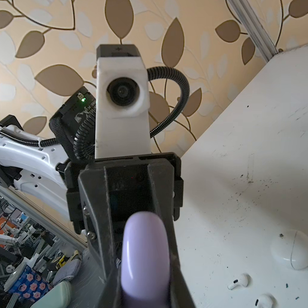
[request] fingertips—the round white case located at column 293, row 250 distance?
[reply] ~0.259 m
[request] For a straight-on approach to the white earbuds located at column 238, row 281, what lateral and vertical repositioning does the gripper need first?
[reply] 0.142 m right / 0.195 m down
[request] What advance is still needed to bring the fingertips level with the white earbuds located at column 238, row 281?
[reply] ~0.131 m
